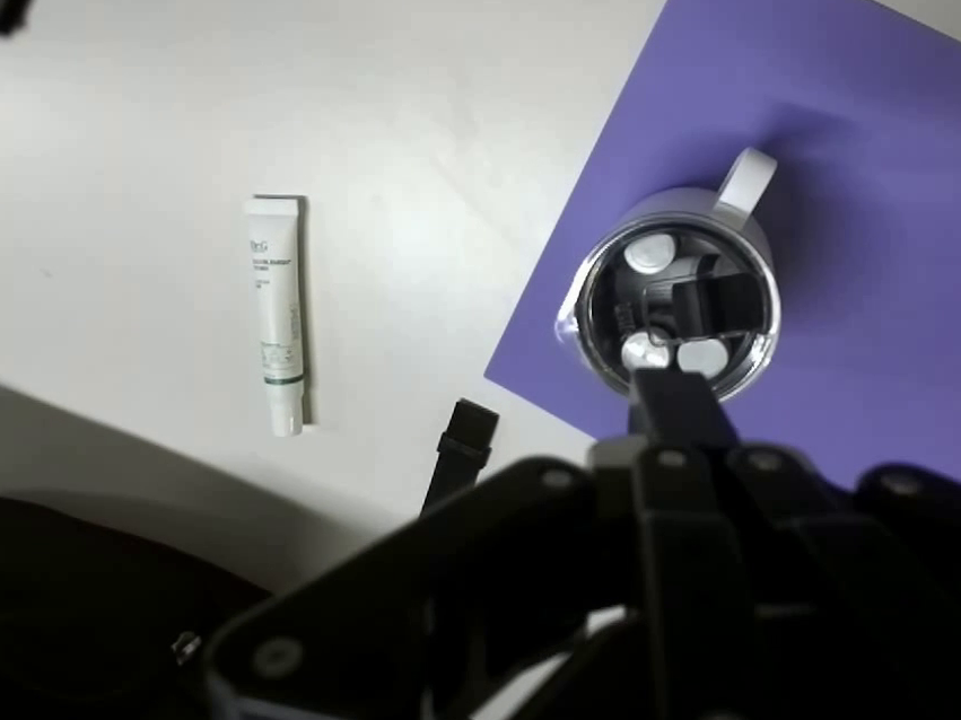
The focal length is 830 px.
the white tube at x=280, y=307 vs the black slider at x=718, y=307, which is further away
white tube

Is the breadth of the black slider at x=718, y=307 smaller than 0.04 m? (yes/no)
yes

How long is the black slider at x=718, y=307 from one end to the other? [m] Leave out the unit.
0.038

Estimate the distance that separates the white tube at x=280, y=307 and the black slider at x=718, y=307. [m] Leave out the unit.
0.264

